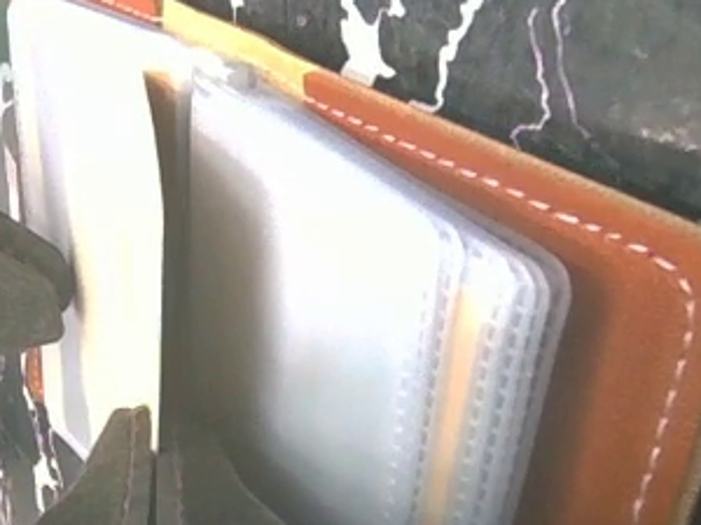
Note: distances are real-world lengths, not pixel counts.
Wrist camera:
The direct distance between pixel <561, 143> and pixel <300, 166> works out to 3.1 centimetres.
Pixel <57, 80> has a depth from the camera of 17.7 centimetres.
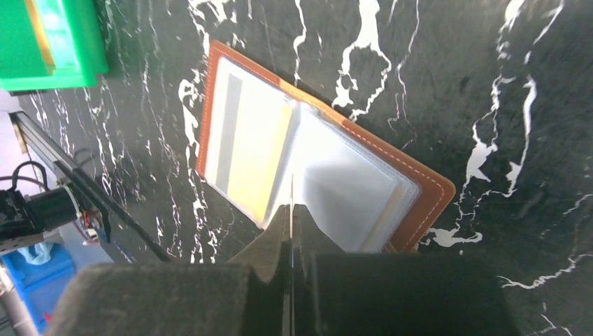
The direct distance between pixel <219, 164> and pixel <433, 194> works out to 14.2 centimetres.
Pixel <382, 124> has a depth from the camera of 13.9 centimetres.
